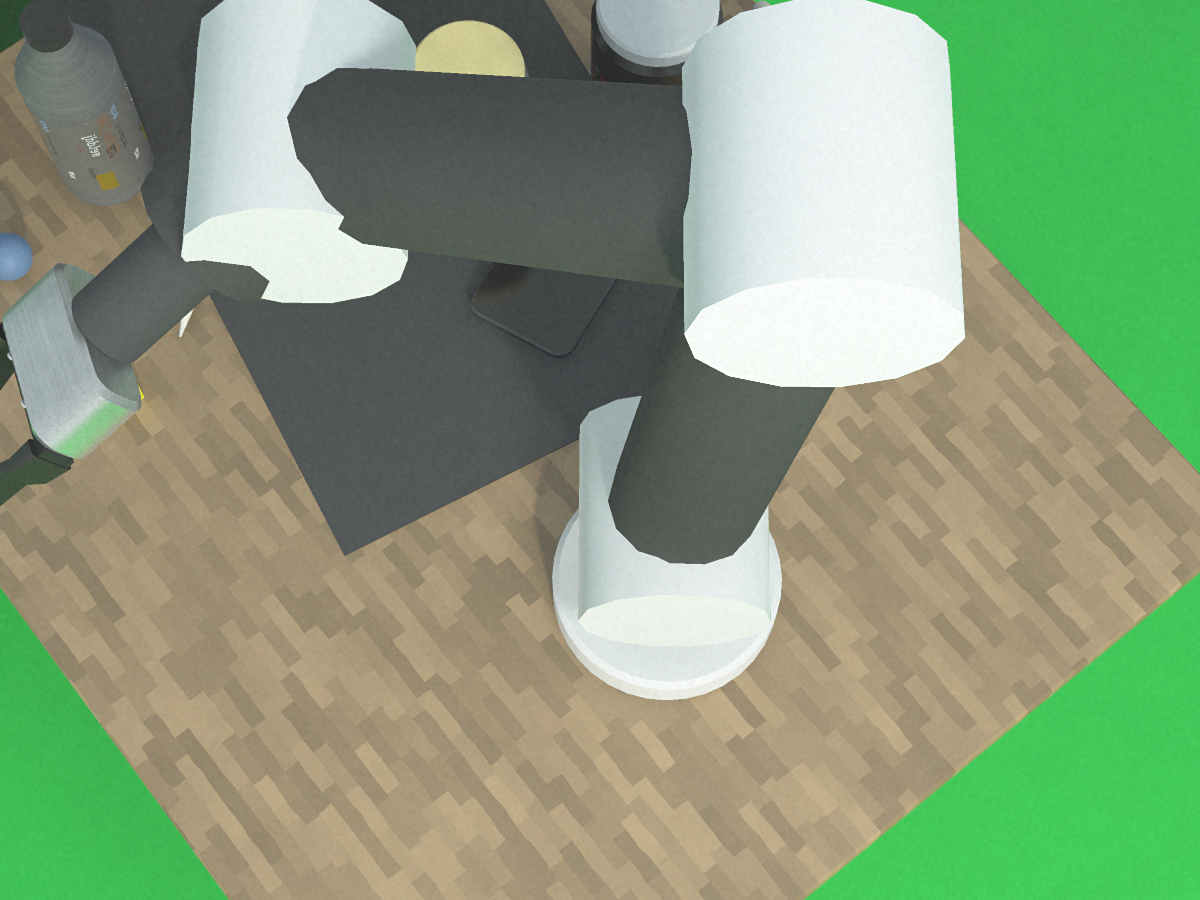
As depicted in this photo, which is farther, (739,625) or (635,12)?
(635,12)

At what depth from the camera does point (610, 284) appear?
145.6cm

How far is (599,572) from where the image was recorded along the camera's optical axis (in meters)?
1.217

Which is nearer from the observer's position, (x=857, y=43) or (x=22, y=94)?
(x=857, y=43)

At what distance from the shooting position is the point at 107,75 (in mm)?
1364

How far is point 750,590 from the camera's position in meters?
1.212

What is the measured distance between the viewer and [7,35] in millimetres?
1904

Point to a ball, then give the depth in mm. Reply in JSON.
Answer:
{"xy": [14, 256], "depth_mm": 1439}

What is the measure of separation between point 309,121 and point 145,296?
0.143 m

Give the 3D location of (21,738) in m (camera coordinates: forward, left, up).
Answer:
(2.209, 0.585, -0.292)

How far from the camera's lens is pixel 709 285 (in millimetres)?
829

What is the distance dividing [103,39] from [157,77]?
0.143 m

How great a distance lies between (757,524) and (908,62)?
434mm

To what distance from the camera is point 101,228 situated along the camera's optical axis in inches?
58.20

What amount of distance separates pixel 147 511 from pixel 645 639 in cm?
35.2

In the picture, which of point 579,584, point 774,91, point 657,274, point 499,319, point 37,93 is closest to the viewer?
point 774,91

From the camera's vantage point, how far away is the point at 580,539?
125.2 centimetres

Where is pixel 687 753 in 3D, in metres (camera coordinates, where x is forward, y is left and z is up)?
(1.357, -0.054, -0.189)
